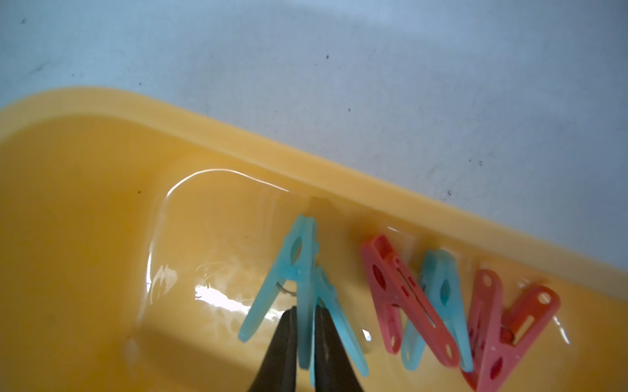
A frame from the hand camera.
[request] Where along the depth axis is the teal clothespin at (298, 258), counting from the camera?
[reply] 104 millimeters.
[request] Estimate depth: the spot at (522, 43).
[reply] 101 millimeters.
[request] Estimate the distance that separates the teal clothespin at (298, 258) and the spot at (339, 253).
[reply] 22 millimeters.
[request] Taking depth into account, what's the distance between the spot at (522, 43) and the spot at (310, 98)?
[reply] 99 millimeters.
[request] what depth is the spot at (225, 53) at
[reply] 109 millimeters.
